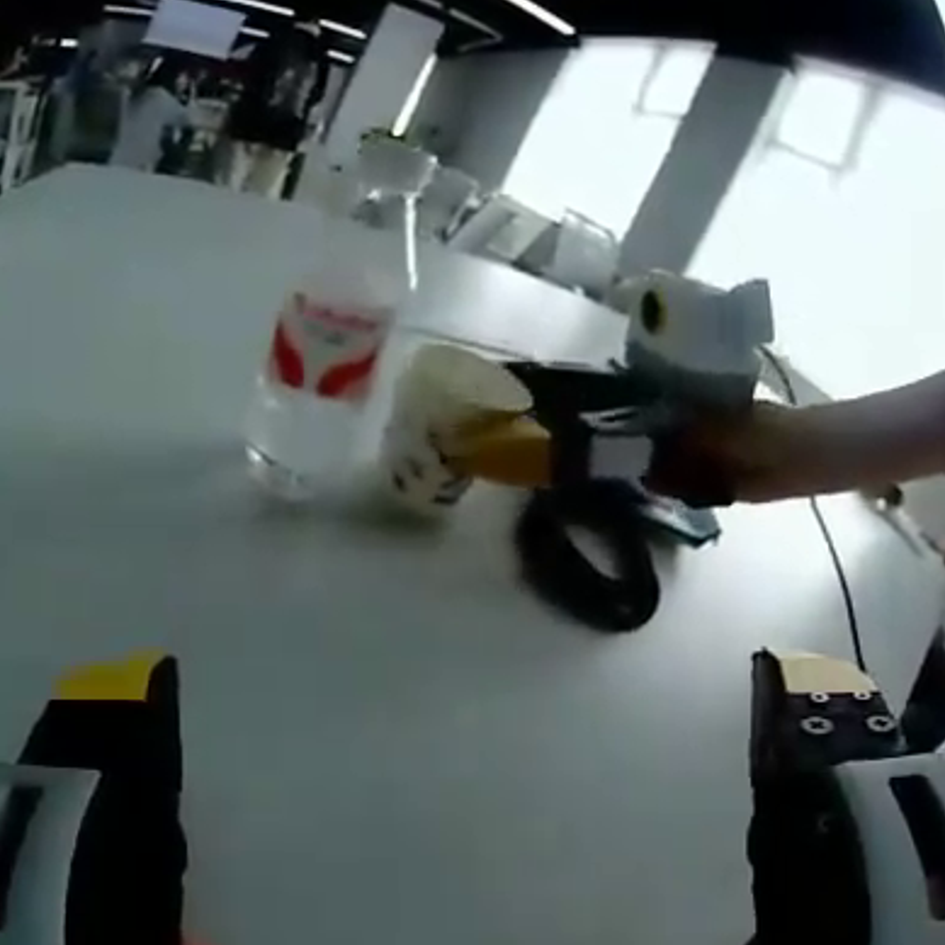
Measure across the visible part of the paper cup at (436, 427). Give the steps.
Real size ≈ 9.1 cm
Edges: (389, 489), (488, 360)
Size in pixels = √((488 - 389)² + (489 - 360)²) = 163 px
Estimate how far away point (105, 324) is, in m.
0.312
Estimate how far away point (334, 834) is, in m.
0.128
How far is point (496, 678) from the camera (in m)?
0.213
